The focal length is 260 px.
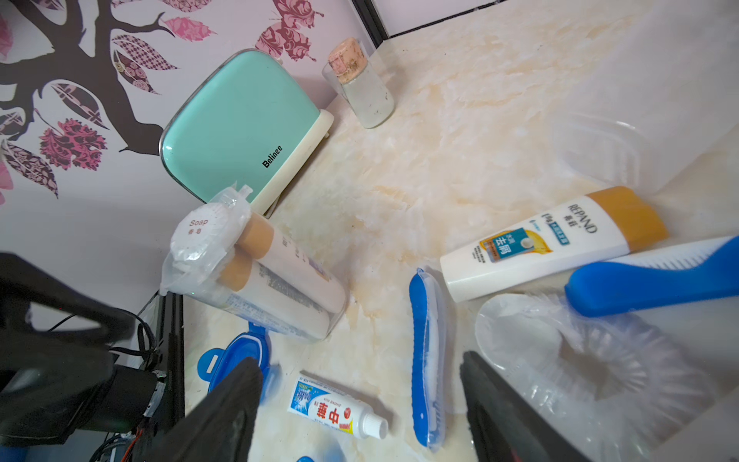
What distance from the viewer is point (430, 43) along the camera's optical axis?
0.486 metres

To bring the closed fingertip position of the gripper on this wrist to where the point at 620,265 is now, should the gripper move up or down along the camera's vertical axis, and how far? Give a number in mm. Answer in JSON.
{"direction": "up", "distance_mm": 28}

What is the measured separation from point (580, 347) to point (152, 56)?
70.4cm

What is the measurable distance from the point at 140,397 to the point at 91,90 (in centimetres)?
48.3

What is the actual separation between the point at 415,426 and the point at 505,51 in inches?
15.93

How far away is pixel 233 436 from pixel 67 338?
0.565 ft

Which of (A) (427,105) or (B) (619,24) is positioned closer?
(B) (619,24)

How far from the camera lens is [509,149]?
0.249m

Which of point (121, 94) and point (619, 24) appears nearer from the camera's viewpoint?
point (619, 24)

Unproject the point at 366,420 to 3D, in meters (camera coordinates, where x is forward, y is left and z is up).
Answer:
(0.177, -0.004, -0.126)

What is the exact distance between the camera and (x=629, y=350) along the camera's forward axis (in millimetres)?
127

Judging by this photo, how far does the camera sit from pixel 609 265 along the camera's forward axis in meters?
0.147

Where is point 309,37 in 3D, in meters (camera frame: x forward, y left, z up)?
(0.609, 0.118, 0.404)

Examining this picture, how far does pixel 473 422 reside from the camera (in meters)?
0.087

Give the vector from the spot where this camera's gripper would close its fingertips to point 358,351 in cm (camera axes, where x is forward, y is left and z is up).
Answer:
(12.9, 0.2, -5.4)

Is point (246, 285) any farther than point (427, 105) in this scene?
No

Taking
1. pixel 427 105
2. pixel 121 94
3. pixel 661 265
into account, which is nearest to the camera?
pixel 661 265

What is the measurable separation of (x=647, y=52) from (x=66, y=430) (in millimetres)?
644

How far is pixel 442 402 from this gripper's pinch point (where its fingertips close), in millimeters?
102

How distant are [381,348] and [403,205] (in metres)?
0.141

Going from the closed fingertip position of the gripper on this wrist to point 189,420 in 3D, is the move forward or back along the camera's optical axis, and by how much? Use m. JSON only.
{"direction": "back", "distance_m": 0.031}

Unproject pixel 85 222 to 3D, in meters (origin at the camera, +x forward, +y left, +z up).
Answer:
(0.503, 0.535, -0.001)

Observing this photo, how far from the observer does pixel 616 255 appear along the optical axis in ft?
0.487

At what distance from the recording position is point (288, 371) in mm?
256

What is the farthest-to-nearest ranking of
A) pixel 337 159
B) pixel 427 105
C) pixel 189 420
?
pixel 337 159
pixel 427 105
pixel 189 420

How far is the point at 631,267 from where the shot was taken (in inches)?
5.60

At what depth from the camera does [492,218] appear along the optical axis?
22.0cm
